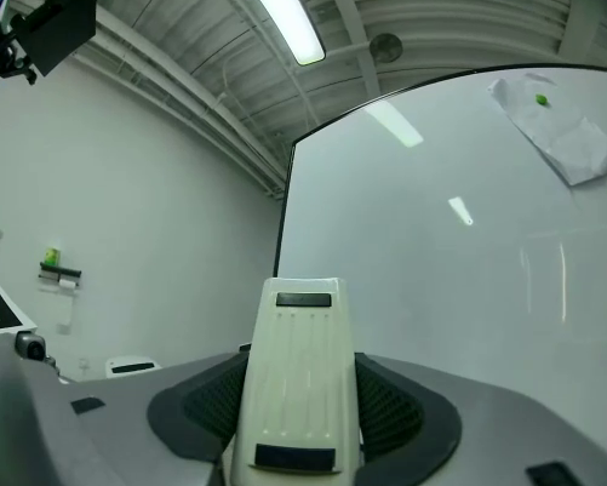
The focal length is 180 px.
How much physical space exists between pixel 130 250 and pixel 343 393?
1758mm

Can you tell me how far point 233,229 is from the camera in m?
2.14

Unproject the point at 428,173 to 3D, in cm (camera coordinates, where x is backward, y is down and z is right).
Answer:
(-32.7, -14.6, 25.3)

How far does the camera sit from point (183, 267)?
1.55 metres

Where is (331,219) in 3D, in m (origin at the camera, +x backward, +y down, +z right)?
(-0.469, -0.060, 0.071)

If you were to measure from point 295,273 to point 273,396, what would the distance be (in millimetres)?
436

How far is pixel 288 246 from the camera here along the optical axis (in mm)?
554

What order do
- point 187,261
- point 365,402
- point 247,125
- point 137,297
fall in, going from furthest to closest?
point 247,125 > point 187,261 > point 137,297 > point 365,402

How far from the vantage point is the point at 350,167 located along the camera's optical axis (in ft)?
1.54

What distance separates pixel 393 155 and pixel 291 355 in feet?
1.51

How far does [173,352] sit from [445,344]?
2002mm

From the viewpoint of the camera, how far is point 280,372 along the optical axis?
0.08 metres

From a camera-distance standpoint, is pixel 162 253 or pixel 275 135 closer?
pixel 162 253

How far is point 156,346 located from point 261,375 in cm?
187.6

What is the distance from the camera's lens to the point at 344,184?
46.8cm

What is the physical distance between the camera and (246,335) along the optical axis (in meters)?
2.16

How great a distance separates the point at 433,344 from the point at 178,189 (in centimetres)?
204.0

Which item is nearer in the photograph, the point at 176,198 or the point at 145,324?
the point at 145,324

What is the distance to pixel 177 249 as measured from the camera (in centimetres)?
151.0

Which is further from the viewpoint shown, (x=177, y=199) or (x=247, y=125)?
(x=247, y=125)

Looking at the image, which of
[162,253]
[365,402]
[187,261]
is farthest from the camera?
[187,261]

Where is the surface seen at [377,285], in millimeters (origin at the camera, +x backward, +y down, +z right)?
(-343, 82, 147)

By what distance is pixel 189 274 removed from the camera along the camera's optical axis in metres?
1.59
